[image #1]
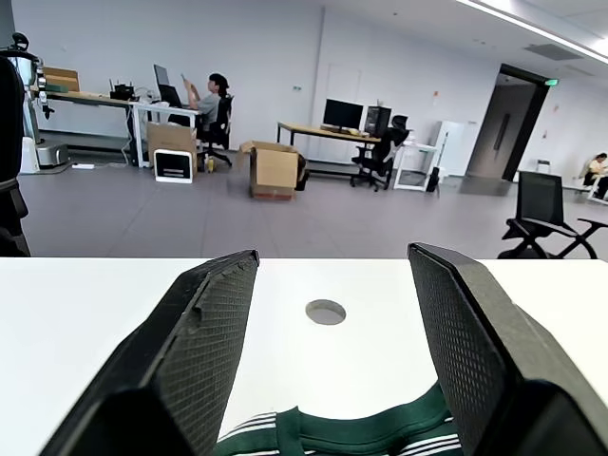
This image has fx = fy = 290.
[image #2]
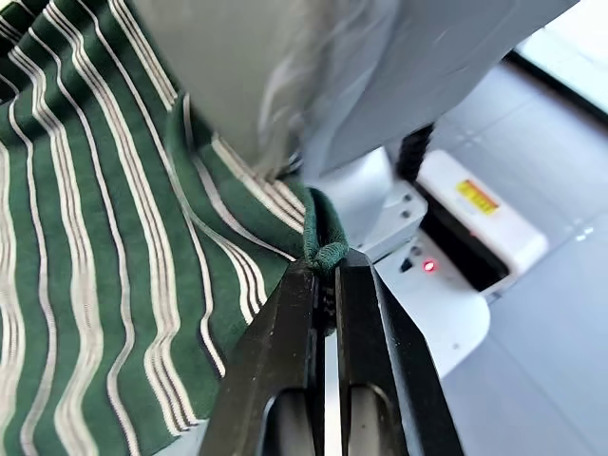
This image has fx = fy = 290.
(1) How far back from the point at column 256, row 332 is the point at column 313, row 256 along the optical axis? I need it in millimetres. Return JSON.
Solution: {"result_mm": 20}
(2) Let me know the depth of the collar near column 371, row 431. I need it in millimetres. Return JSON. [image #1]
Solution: {"result_mm": 223}
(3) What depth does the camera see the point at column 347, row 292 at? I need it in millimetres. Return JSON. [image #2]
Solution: {"result_mm": 69}
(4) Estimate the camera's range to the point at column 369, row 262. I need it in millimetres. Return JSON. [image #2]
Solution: {"result_mm": 82}
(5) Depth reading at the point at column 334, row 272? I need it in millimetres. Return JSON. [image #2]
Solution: {"result_mm": 78}
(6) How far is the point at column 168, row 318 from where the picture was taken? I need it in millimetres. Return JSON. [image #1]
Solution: {"result_mm": 58}
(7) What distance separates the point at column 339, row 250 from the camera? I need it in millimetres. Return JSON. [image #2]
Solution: {"result_mm": 85}
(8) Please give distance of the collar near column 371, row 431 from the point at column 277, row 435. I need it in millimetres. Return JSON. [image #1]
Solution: {"result_mm": 73}
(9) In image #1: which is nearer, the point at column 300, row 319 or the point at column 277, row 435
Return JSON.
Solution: {"result": "point at column 277, row 435"}
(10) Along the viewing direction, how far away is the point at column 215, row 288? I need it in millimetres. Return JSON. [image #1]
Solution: {"result_mm": 69}
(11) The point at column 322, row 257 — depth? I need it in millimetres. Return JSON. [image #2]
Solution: {"result_mm": 82}
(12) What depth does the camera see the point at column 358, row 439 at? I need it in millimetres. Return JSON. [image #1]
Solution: {"result_mm": 218}
